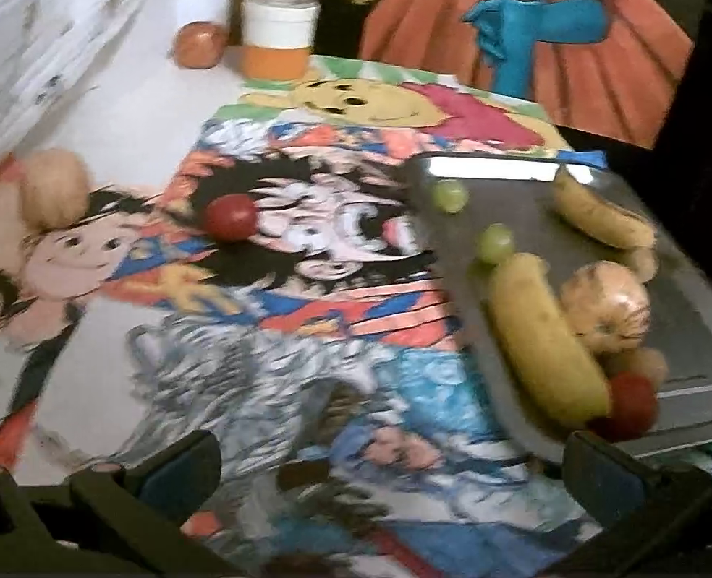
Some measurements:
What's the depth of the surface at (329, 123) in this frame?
47.3 cm
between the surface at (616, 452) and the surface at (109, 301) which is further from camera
The surface at (109, 301)
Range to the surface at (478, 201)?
41.1 cm
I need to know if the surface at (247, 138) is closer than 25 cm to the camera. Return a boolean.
False
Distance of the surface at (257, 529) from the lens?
18.1 cm
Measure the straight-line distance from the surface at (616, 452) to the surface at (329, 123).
41.8 cm
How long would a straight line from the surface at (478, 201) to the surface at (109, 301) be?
28.1 cm
